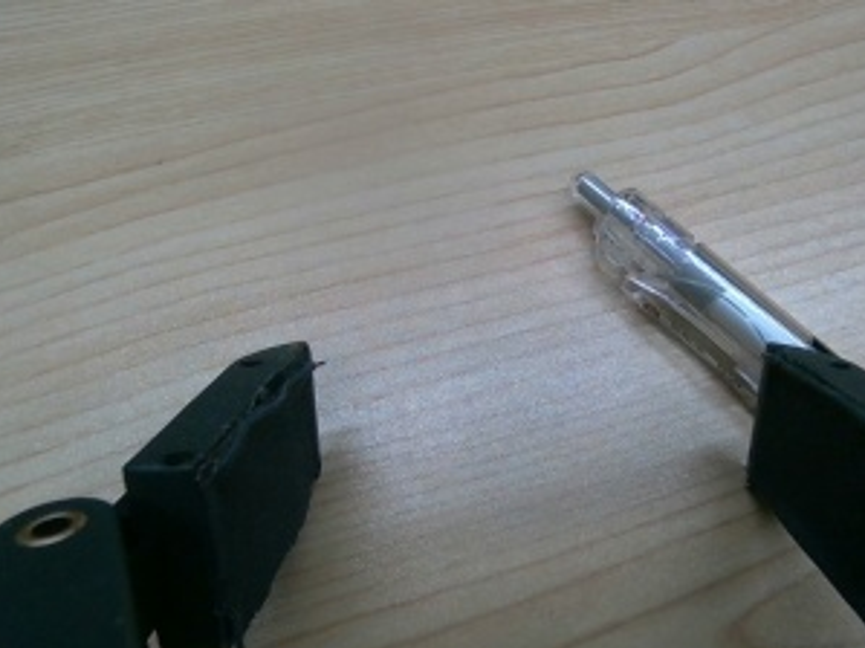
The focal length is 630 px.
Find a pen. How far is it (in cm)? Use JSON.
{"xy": [675, 282], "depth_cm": 11.4}
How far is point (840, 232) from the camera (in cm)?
13.0
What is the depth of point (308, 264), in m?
0.125
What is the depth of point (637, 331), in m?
0.118
